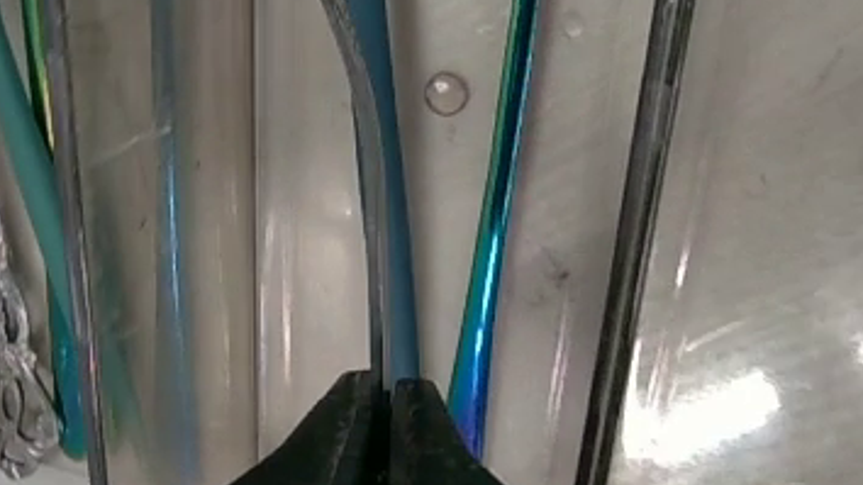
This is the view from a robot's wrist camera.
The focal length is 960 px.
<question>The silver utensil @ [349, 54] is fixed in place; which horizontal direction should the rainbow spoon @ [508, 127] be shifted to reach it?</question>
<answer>left</answer>
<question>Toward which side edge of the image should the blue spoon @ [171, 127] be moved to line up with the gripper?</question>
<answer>right</answer>
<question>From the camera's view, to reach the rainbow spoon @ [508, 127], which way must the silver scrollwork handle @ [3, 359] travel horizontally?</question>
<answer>right</answer>
